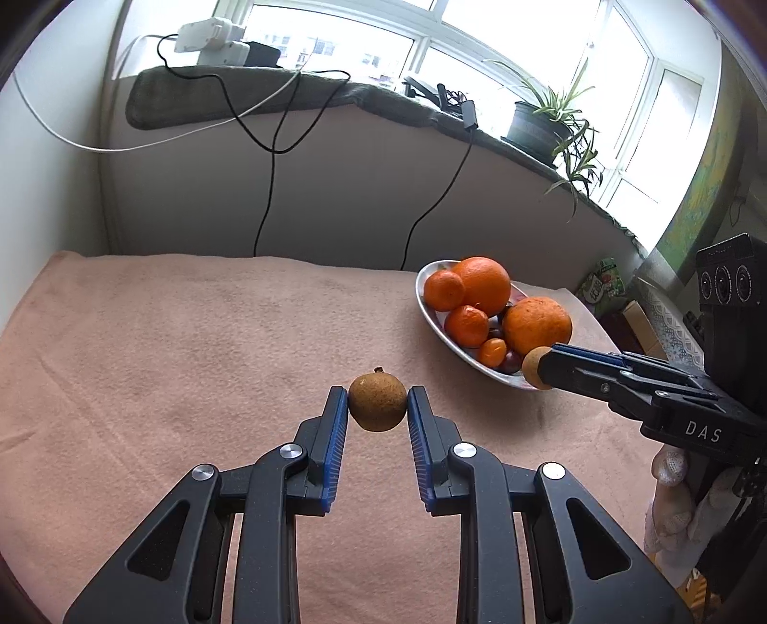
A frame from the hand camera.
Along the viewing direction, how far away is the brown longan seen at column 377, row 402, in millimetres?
Approximately 115 millimetres

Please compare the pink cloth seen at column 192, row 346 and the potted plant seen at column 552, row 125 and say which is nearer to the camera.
The pink cloth

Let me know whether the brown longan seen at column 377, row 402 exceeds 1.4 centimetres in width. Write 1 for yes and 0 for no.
1

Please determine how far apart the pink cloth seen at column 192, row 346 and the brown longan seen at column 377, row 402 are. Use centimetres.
Approximately 14.9 centimetres

